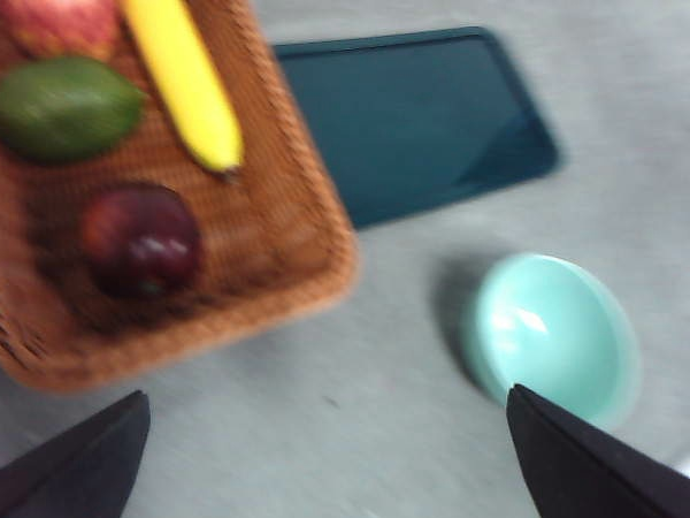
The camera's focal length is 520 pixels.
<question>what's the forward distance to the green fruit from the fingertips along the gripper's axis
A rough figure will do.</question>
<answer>20 cm</answer>
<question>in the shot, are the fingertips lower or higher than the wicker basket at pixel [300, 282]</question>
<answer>Lower</answer>
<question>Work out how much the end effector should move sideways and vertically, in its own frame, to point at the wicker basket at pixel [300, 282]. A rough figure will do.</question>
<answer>Left 2 cm, down 4 cm</answer>
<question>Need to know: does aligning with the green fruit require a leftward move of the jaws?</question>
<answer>Yes</answer>
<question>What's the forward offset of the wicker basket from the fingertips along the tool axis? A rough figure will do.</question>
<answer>18 cm</answer>
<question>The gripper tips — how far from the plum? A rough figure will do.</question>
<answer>19 cm</answer>
